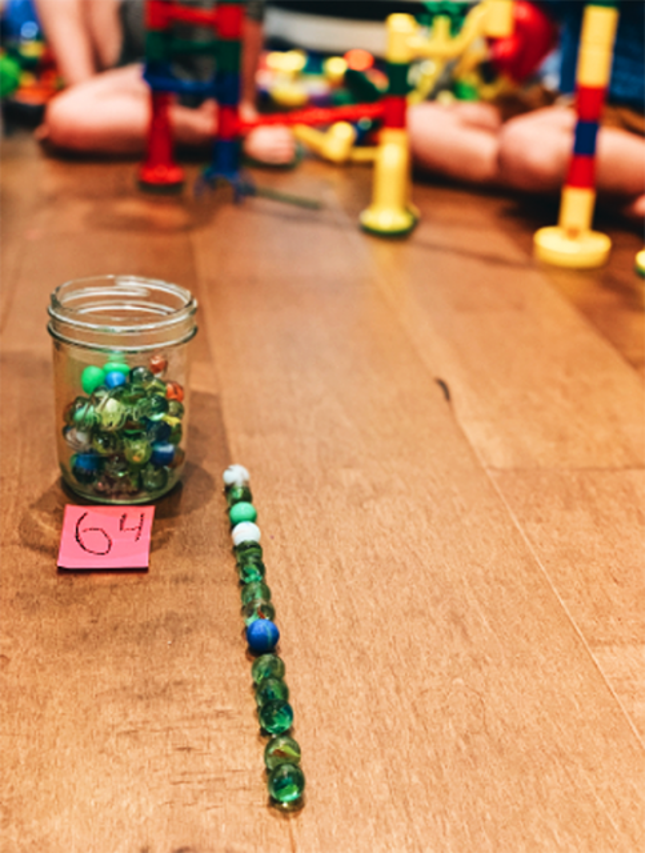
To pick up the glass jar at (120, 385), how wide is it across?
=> roughly 7.3 centimeters
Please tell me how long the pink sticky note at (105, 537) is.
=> Roughly 5.0 centimeters.
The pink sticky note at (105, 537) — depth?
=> It's about 83.6 centimeters away.
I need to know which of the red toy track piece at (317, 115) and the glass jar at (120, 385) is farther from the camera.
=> It's the red toy track piece.
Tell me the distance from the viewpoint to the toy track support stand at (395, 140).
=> Maybe 125.1 centimeters.
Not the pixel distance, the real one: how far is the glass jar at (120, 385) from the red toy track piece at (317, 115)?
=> Somewhere around 56.6 centimeters.
